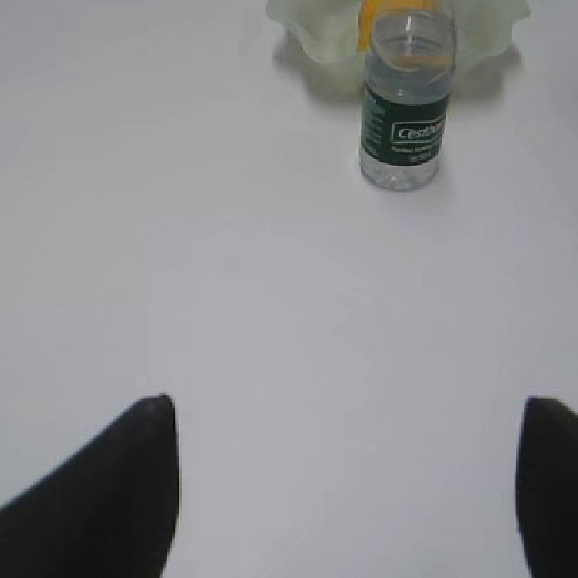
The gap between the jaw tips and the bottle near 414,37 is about 356 mm.
